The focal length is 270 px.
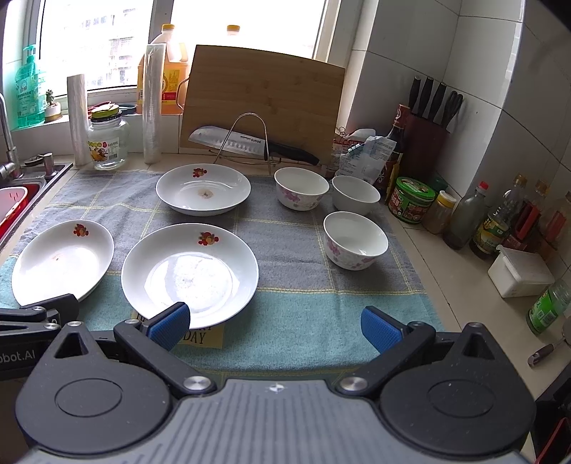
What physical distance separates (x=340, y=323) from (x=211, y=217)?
0.284 meters

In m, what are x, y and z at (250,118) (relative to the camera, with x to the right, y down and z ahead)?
(-0.059, -0.280, 0.553)

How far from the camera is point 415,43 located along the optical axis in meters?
0.488

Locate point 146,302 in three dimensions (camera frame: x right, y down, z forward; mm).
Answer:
(-161, 73, 298)

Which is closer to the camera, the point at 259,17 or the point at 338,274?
the point at 338,274

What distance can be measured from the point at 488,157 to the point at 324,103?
0.412 metres

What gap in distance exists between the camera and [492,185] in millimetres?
483

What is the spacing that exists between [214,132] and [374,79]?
43.5 cm

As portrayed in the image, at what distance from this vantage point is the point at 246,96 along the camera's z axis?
0.534 meters

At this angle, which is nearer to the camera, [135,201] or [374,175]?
[135,201]

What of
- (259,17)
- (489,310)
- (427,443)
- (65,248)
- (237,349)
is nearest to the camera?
(427,443)

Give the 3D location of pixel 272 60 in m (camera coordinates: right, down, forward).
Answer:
(-0.009, -0.416, 0.505)

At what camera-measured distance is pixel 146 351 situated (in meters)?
0.067

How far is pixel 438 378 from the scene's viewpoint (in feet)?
0.168

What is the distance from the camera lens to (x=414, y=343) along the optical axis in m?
0.072

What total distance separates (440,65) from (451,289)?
0.613m

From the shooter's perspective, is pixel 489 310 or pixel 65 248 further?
pixel 489 310

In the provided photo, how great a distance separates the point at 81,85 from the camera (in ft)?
1.408

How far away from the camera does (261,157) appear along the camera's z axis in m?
0.592

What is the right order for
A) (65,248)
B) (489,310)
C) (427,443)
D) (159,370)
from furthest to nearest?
(489,310) → (65,248) → (159,370) → (427,443)

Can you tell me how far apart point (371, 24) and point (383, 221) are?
51.4 centimetres

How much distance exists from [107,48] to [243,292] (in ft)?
2.801

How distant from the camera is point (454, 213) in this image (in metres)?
0.535
